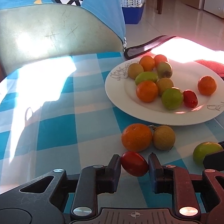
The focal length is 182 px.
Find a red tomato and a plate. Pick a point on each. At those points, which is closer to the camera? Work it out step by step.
Red tomato: at (134, 163), depth ≈ 13.7 cm
Plate: at (116, 93), depth ≈ 26.8 cm
Depths: 13.7 < 26.8
Closer: red tomato
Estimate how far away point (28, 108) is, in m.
0.265
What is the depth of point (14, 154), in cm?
19.6
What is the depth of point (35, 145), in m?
0.206
